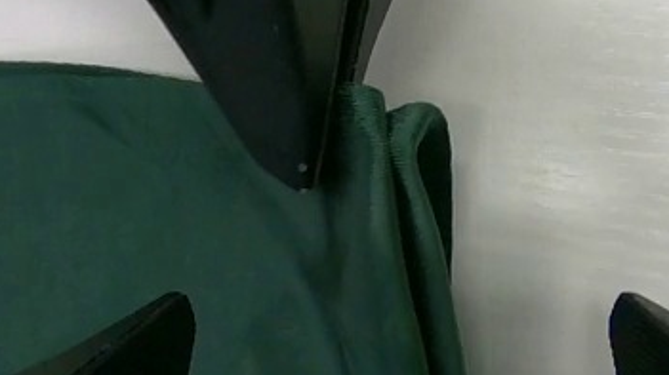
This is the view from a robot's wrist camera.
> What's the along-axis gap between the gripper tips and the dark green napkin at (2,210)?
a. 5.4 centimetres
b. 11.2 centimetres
a
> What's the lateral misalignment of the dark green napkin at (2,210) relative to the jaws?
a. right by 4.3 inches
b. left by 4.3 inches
b
